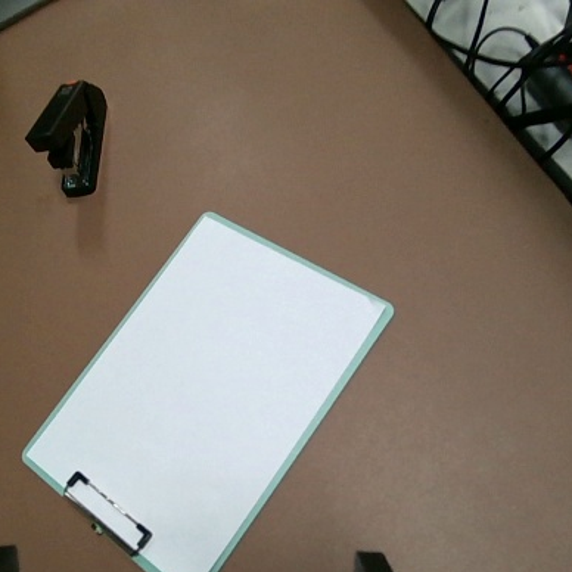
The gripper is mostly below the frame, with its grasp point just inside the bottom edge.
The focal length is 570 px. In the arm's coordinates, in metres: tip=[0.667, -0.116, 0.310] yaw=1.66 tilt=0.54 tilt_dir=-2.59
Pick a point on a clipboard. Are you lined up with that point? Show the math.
Clipboard: pixel (177, 431)
Spot straight below the gripper: (318, 568)
Offset right in the image ≈ -0.118 m
Offset up in the image ≈ 0.119 m
Image right, in the arm's axes = (cos(yaw), sin(yaw)) = (cos(1.66), sin(1.66)) = (-0.089, 0.996)
Image up, in the arm's axes = (-sin(yaw), cos(yaw)) = (-0.996, -0.089)
Move = offset right × image right + offset up × image up = -0.118 × (-0.089, 0.996) + 0.119 × (-0.996, -0.089) = (-0.108, -0.128) m
New position = tip + move = (0.667, -0.116) + (-0.108, -0.128) = (0.559, -0.244) m
Length of the move = √((-0.108)² + (-0.128)²) = 0.167 m
Lined up (within 0.02 m)? 0.167 ≥ 0.02, so no
